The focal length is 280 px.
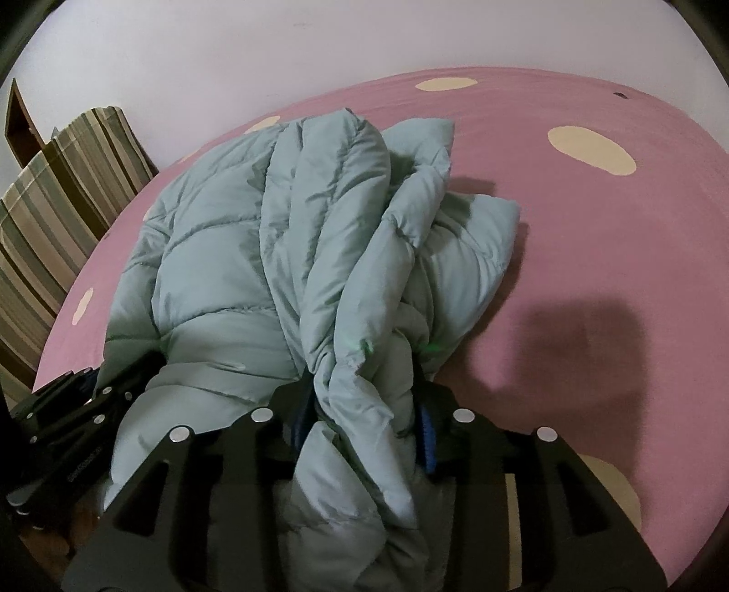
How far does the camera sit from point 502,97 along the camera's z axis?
30.9 cm

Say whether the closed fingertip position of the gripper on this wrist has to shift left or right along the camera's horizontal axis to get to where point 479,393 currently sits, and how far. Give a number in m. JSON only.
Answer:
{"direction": "right", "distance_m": 0.053}

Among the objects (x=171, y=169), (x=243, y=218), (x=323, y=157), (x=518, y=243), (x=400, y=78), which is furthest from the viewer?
(x=171, y=169)

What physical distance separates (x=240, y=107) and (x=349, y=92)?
375mm

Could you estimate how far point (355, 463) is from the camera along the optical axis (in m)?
0.070

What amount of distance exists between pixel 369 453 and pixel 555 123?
0.395m

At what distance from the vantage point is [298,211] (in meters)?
0.109

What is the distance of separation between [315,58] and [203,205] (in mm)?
635

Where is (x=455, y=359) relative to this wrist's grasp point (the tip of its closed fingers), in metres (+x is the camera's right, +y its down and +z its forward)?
(0.045, -0.006, 0.004)

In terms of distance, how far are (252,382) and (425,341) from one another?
75 mm

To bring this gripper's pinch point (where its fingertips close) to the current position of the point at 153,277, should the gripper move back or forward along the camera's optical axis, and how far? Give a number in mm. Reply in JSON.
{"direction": "forward", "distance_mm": 22}

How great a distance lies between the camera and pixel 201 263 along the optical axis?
0.133 m

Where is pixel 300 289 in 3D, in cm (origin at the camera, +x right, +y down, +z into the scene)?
(-2.4, -0.3, 10.4)

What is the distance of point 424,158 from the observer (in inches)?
4.72

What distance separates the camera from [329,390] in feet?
0.265

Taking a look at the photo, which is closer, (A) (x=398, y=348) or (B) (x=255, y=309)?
(A) (x=398, y=348)

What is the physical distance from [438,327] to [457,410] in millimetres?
49

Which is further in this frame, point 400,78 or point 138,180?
point 138,180

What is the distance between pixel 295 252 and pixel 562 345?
5.35 inches

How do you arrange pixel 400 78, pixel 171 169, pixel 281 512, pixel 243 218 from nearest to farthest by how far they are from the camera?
1. pixel 281 512
2. pixel 243 218
3. pixel 400 78
4. pixel 171 169

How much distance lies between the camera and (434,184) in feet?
0.362

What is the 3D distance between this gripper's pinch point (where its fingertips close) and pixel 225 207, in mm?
118

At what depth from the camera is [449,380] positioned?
12.8cm

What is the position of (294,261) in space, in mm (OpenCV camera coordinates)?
(-27, -14, 107)

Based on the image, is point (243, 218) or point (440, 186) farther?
point (243, 218)

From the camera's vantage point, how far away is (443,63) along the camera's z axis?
460 millimetres

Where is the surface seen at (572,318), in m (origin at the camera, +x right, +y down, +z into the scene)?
(0.114, 0.011, 0.123)
